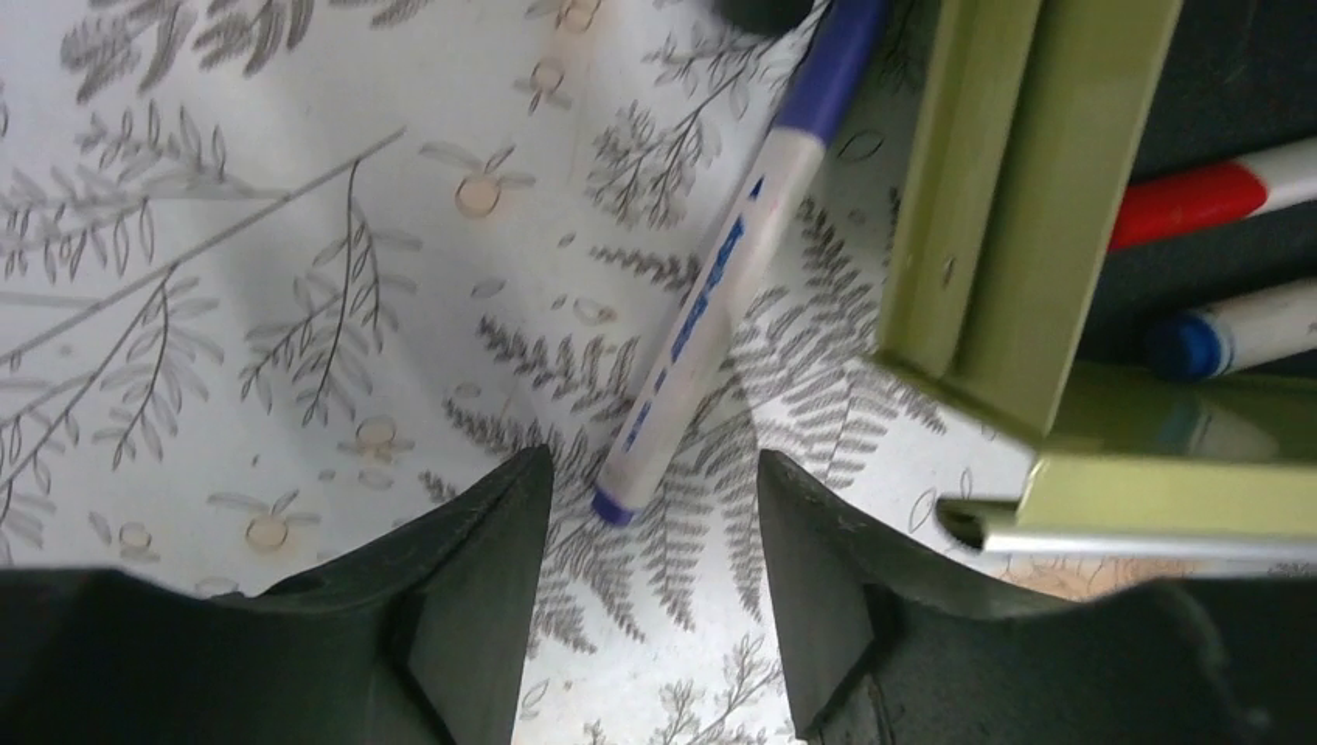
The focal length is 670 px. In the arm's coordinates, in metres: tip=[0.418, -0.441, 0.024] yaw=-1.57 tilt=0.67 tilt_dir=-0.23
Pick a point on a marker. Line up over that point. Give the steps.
Marker: at (816, 101)
Where the gripper would land: (651, 463)
Error right in the image: about 0.031 m
Error up in the image: about 0.076 m
Image right, in the arm's axes = (cos(yaw), sin(yaw)) = (cos(-1.57), sin(-1.57)) = (0.001, -1.000)
Image up, in the arm's axes = (-sin(yaw), cos(yaw)) = (1.000, 0.001)
Move = error right * image right + error up * image up = 0.031 * (0.001, -1.000) + 0.076 * (1.000, 0.001) = (0.076, -0.031) m
New position = tip + move = (0.418, -0.441) + (0.076, -0.031) = (0.494, -0.472) m
Length of the move = sqrt(0.076^2 + (-0.031)^2) = 0.082 m
Lined up already (within 0.02 m)? 0.082 >= 0.02, so no
